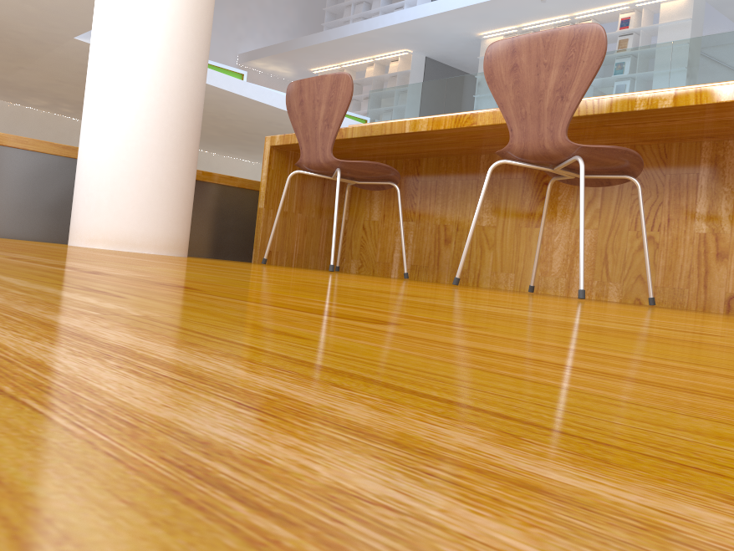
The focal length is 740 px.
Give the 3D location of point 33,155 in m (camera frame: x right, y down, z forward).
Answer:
(-1.34, -0.48, 3.02)

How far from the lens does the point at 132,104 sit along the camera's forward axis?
2.62 meters

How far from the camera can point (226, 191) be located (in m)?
3.62

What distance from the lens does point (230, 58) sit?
1581 centimetres

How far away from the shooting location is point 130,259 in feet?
3.73

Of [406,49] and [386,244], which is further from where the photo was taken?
[406,49]

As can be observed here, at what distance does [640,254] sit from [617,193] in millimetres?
239

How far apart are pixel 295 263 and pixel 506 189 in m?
1.15

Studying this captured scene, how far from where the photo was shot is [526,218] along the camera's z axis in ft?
9.50

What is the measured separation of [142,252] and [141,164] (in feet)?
1.02

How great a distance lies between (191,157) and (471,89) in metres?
8.88

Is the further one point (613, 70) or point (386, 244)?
point (613, 70)

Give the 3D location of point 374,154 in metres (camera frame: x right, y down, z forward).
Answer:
(0.04, -0.55, 3.37)

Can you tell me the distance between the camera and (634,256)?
8.34ft

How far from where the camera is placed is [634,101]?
209cm

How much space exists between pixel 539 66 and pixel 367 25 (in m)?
11.5

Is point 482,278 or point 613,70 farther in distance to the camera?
point 613,70

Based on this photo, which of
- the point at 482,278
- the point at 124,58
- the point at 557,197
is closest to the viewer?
the point at 124,58

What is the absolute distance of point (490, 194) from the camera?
3.04 meters

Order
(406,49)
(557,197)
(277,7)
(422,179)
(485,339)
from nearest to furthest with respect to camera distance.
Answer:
(485,339) → (557,197) → (422,179) → (406,49) → (277,7)

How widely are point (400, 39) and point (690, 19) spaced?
5.08 m

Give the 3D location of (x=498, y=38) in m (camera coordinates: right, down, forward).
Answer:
(2.18, -3.92, 12.13)

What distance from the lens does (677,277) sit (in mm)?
2425
